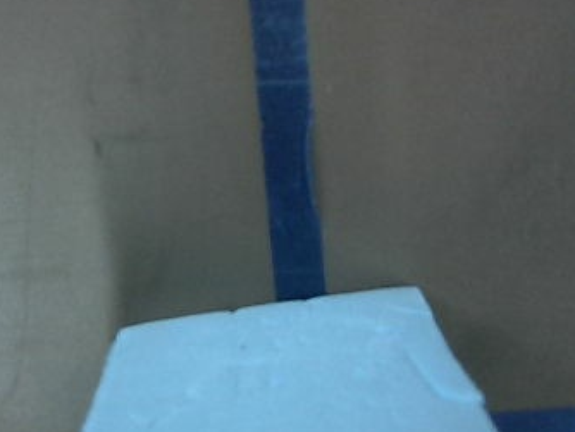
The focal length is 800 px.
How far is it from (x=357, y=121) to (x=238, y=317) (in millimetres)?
45

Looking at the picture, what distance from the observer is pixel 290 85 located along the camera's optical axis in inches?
5.90

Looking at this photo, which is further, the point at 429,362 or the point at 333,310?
the point at 333,310

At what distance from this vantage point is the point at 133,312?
162 mm

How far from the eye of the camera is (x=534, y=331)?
0.166 metres

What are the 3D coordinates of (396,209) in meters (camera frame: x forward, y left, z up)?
(0.158, -0.021, 0.001)

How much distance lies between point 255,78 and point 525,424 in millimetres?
92

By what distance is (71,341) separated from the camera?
0.163m

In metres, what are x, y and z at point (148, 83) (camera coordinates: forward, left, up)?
(0.149, 0.026, 0.025)

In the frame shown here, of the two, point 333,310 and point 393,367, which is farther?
point 333,310

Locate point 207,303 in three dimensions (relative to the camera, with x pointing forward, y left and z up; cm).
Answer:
(16.2, 1.6, -1.8)

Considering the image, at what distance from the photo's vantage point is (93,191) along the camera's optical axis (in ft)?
0.506

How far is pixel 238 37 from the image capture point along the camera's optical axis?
0.482 feet

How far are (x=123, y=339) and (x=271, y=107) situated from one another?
0.054m

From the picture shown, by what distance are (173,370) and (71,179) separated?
4.3cm

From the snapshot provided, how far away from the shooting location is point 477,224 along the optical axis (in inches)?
6.26

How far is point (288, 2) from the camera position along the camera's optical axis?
0.146m

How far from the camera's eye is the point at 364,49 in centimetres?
14.8

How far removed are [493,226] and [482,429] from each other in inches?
2.25
